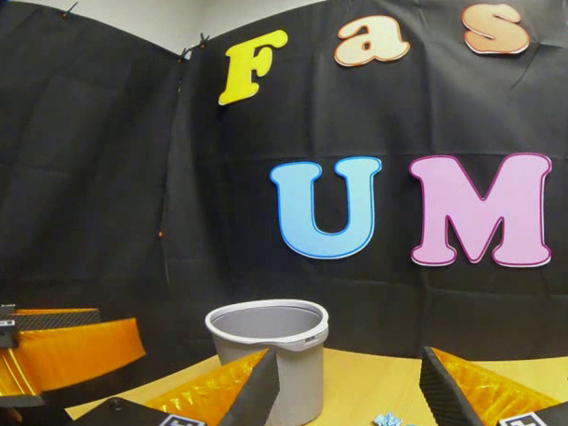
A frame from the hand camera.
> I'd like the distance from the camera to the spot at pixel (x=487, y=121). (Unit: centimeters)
The camera is 59.2 cm from the spot at pixel (x=487, y=121).
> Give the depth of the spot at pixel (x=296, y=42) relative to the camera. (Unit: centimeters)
Roughly 88.4 cm from the viewpoint.
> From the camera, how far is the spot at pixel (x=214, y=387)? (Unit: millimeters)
Around 102 mm.
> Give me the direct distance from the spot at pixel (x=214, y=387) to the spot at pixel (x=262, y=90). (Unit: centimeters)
roughly 99.7 cm
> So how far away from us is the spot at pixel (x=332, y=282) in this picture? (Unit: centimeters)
82.6 cm.
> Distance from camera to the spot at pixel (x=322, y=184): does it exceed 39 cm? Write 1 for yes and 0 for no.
1
